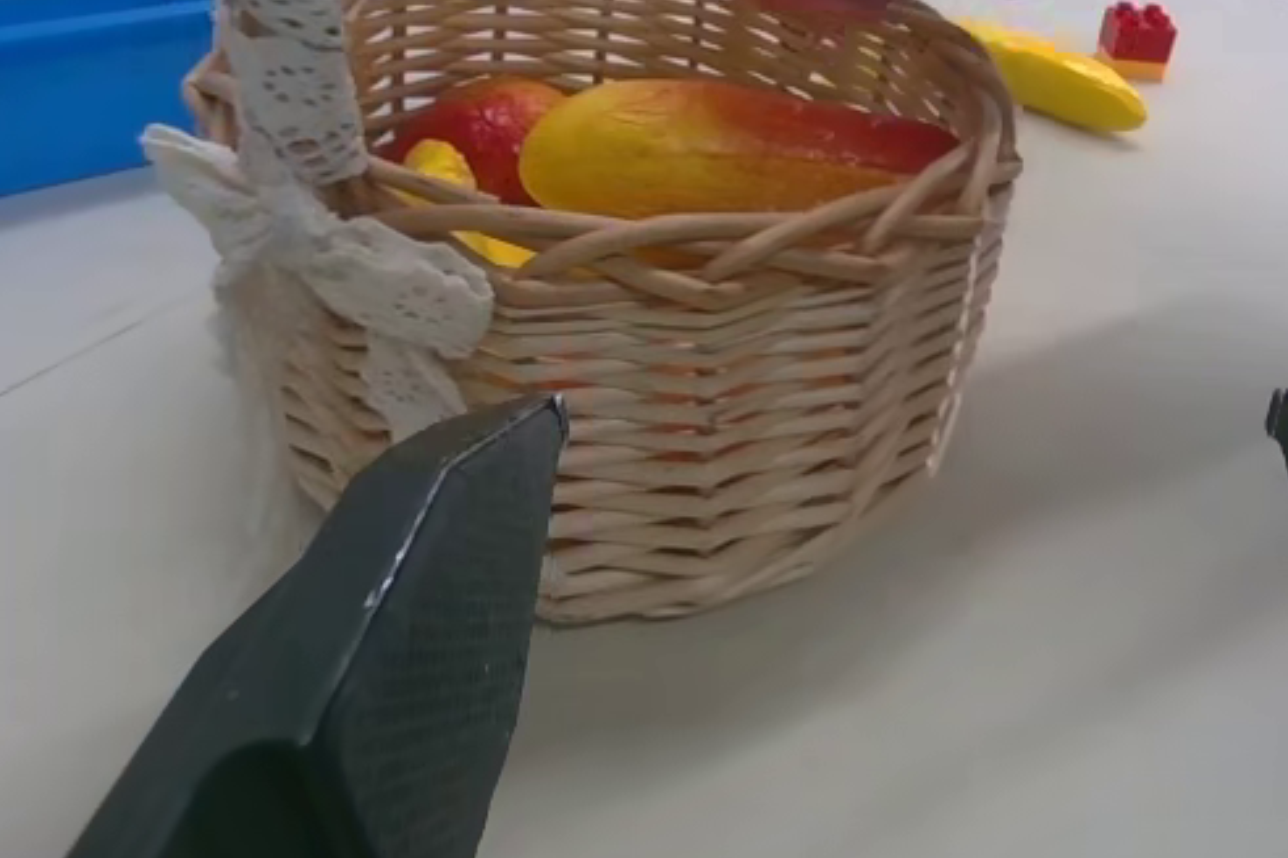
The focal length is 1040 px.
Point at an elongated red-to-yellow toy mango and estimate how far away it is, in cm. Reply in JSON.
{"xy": [636, 148], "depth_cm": 25.3}
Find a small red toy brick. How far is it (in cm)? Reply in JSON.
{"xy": [1137, 32], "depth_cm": 55.4}
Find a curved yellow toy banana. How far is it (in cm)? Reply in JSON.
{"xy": [1055, 82], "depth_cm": 49.9}
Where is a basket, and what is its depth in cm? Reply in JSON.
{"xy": [759, 371], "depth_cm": 19.9}
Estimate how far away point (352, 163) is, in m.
0.184
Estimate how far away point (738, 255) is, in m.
0.183
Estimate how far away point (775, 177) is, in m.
0.253
